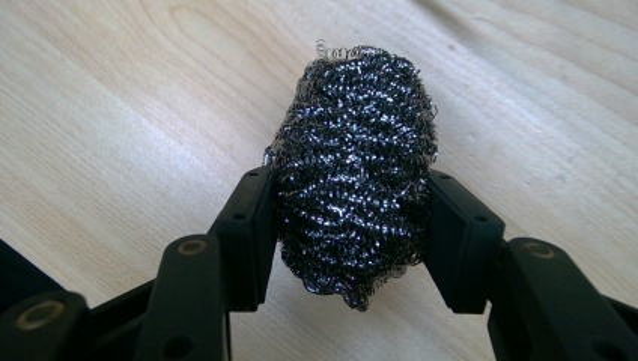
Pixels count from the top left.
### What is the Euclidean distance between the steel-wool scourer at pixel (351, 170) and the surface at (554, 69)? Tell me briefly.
My estimate is 11.8 cm.

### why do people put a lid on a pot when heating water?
it keeps the heat in so the water boils faster.

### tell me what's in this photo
a black two-fingered gripper is holding a shiny metal scourer over a light wood-look surface.

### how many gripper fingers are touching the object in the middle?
two

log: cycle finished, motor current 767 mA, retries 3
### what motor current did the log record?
767 mA

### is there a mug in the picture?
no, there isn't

